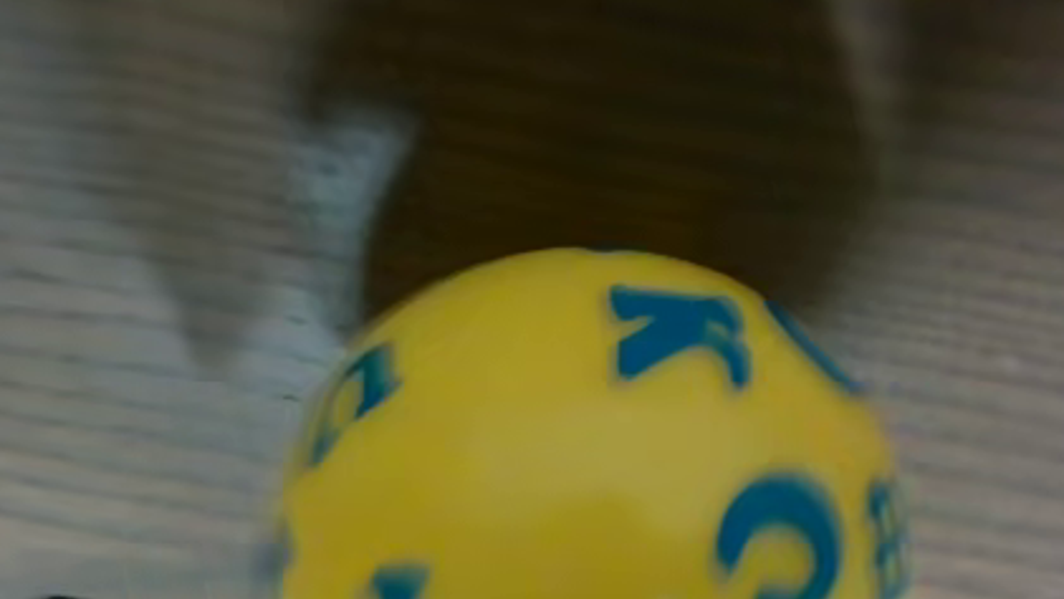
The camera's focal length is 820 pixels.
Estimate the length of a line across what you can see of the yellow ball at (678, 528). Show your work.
Physical span ≈ 5.6 cm
Edge pixels: (284, 528), (903, 528)
Span in pixels = 903 - 284 = 619 px
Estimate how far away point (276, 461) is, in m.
0.129
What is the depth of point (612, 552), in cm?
6.3
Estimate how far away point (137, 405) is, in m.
0.123
